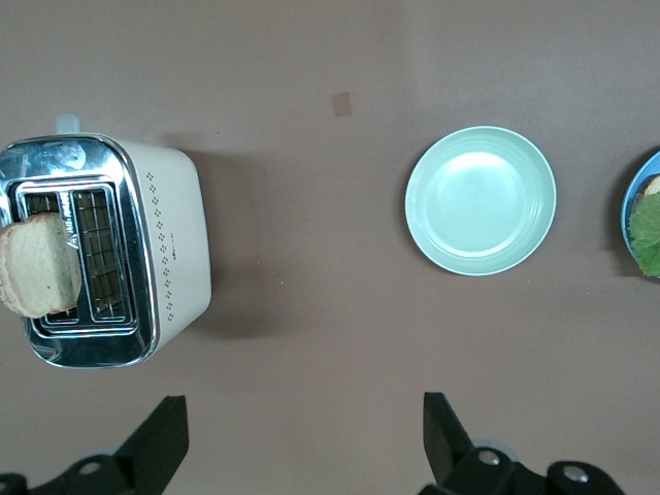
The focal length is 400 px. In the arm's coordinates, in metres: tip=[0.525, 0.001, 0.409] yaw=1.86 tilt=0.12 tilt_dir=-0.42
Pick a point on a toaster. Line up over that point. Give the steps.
Toaster: pixel (125, 196)
Where the gripper would land: (348, 244)
Offset right in the picture ~ -0.215 m
Offset up in the picture ~ 0.078 m
Picture right, in the arm's axes = (cos(yaw), sin(yaw)) = (cos(1.86), sin(1.86)) = (-0.285, 0.958)
Picture up, in the arm's axes = (-sin(yaw), cos(yaw)) = (-0.958, -0.285)
Move = offset right * picture right + offset up * picture up = -0.215 * (-0.285, 0.958) + 0.078 * (-0.958, -0.285) = (-0.013, -0.228) m
New position = tip + move = (0.525, 0.001) + (-0.013, -0.228) = (0.512, -0.227) m
Distance to move = sqrt((-0.013)**2 + (-0.228)**2) = 0.228 m
Lined up already (within 0.02 m)? 0.228 >= 0.02, so no
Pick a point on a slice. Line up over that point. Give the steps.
Slice: pixel (39, 267)
Where the gripper would land: (348, 244)
Offset right in the picture ~ -0.301 m
Offset up in the picture ~ 0.009 m, after correcting for the viewing angle (in raw pixels, the point is below the landing spot)
Picture right, in the arm's axes = (cos(yaw), sin(yaw)) = (cos(1.86), sin(1.86)) = (-0.285, 0.958)
Picture up, in the arm's axes = (-sin(yaw), cos(yaw)) = (-0.958, -0.285)
Move = offset right * picture right + offset up * picture up = -0.301 * (-0.285, 0.958) + 0.009 * (-0.958, -0.285) = (0.077, -0.291) m
New position = tip + move = (0.525, 0.001) + (0.077, -0.291) = (0.602, -0.290) m
Distance to move = sqrt(0.077**2 + (-0.291)**2) = 0.301 m
Lined up already (within 0.02 m)? 0.301 >= 0.02, so no
